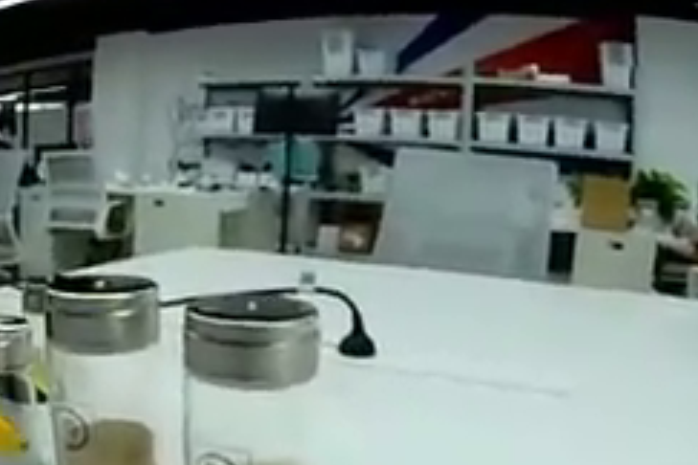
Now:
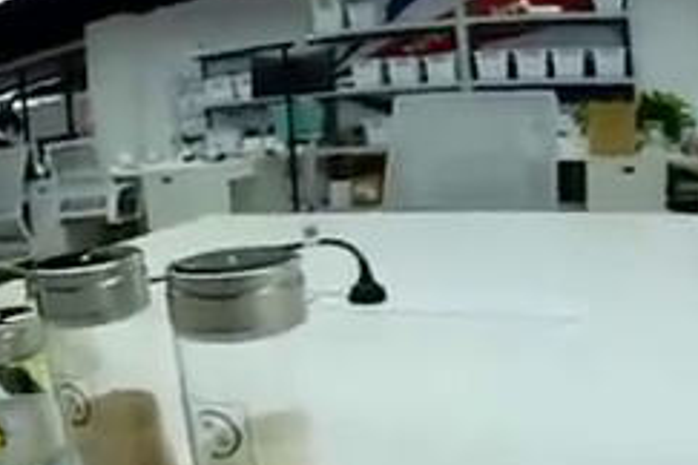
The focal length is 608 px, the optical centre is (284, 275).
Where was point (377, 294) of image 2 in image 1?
[367, 347]
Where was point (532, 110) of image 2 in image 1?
[530, 178]
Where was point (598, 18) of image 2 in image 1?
[604, 92]
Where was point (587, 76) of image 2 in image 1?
[586, 148]
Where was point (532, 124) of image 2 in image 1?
[529, 192]
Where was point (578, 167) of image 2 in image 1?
[568, 239]
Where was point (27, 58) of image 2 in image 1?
[35, 62]
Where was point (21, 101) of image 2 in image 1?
[24, 104]
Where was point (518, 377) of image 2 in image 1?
[502, 445]
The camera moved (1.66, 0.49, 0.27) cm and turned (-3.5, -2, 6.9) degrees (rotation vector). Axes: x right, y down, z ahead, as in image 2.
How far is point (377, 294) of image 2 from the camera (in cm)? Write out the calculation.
Same point in image 1: (367, 347)
Lens distortion: small
With the camera's turn undone = (367, 347) rotated by (3.5, 2, -6.9) degrees = (394, 298)
Parallax in x = 394 - 377 = 17 px
Pixels from centre = 394 - 284 = 110 px
Depth = (focal length * move right - pixels from centre * move ahead) / parallax = (608 * 1.66 - 110 * 0.27) / 17 = (1009.28 - 29.7) / 17 = 979.58 / 17 = 57.6 cm
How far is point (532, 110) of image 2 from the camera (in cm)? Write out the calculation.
Same point in image 1: (530, 178)
Lens distortion: too large to triangulate
Depth ≈ 137.8 cm
